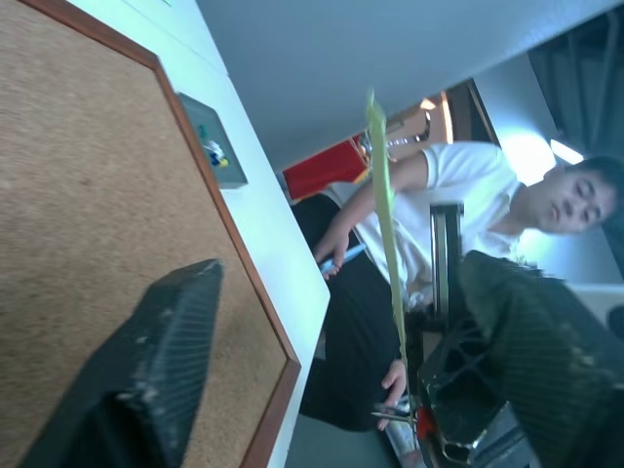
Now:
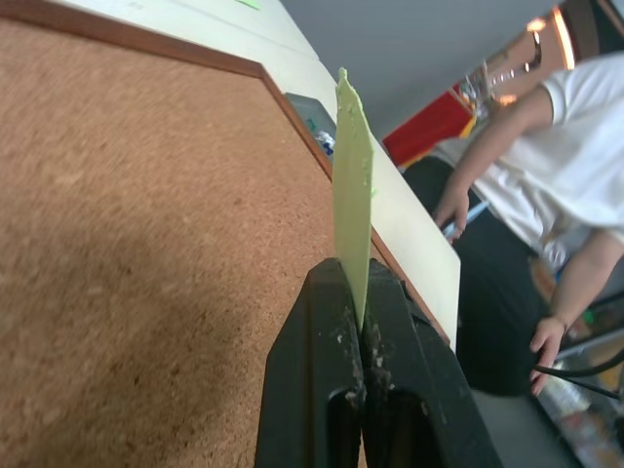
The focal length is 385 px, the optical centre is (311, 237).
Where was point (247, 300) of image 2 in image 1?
[66, 289]
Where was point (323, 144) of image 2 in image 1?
[210, 154]
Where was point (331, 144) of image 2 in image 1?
[218, 156]
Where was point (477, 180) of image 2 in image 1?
[358, 224]
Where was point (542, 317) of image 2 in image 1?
[396, 358]
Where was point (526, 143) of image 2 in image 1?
[403, 199]
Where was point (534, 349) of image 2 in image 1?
[385, 386]
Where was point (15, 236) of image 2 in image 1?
out of view
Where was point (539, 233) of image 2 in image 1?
[404, 281]
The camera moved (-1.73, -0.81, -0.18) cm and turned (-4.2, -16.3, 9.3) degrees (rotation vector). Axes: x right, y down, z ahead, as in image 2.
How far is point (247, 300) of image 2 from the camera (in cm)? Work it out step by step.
Same point in image 1: (66, 289)
Lens distortion: small
Without the rotation = (66, 289) rotated by (4.2, 16.3, -9.3) degrees = (208, 282)
Parallax in x = 208 - 247 = -39 px
Pixels from centre = 208 - 311 = -103 px
Depth = (focal length * move right - pixels from centre * move ahead) / parallax = (385 * (-1.73) - (-103) * (-0.18)) / (-39) = (-666.05 - 18.54) / (-39) = -684.59 / (-39) = 17.6 cm
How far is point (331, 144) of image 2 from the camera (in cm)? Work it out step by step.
Same point in image 1: (218, 156)
Lens distortion: small
Without the rotation = (218, 156) rotated by (4.2, 16.3, -9.3) degrees = (314, 136)
Parallax in x = 314 - 331 = -17 px
Pixels from centre = 314 - 311 = 3 px
Depth = (focal length * move right - pixels from centre * move ahead) / parallax = (385 * (-1.73) - 3 * (-0.18)) / (-17) = (-666.05 - (-0.54)) / (-17) = -665.51 / (-17) = 39.1 cm
